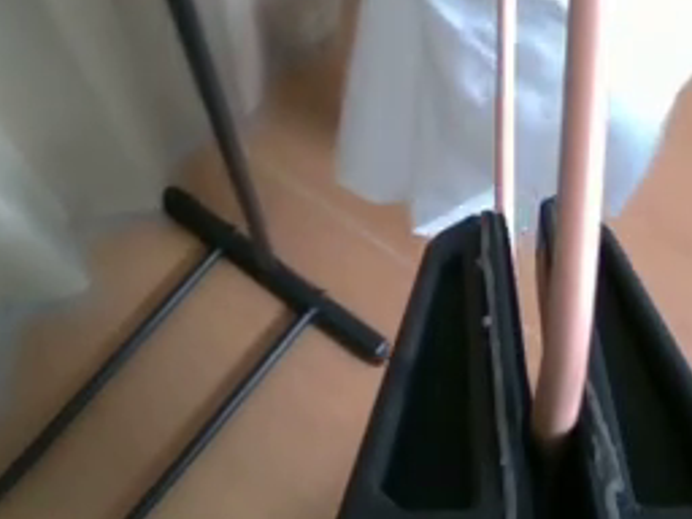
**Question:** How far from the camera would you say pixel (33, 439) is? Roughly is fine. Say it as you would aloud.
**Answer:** four feet

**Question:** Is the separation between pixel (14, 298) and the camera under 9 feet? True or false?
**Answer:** true

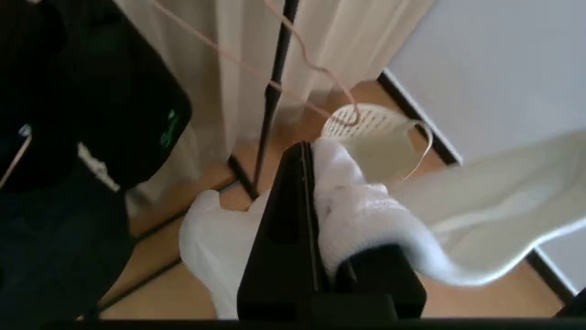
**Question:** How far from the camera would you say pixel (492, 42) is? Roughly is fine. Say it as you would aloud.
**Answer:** four feet

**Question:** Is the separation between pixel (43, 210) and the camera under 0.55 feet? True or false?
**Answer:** false

